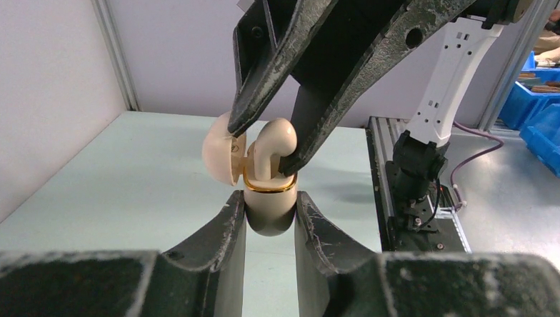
**How far does the spot at pixel 289,278 sit from the spot at pixel 261,249? Use centimeters.**
4.9 centimetres.

**What distance separates the spot at pixel 356,73 from the camera? Use centimeters.**
12.4 centimetres.

**Can you tell how far the spot at pixel 347,153 is from the camera? Use centimeters.**
75.5 centimetres.

**Give the depth of the spot at pixel 261,249 relative to the camera. Use centimeters.**
8.1 centimetres.

**How much further from the camera does the spot at pixel 197,146 appear to be than the spot at pixel 289,278? Use centimeters.**
73.5 centimetres.

**The spot at pixel 146,170 — depth? Use centimeters.**
69.6 centimetres.

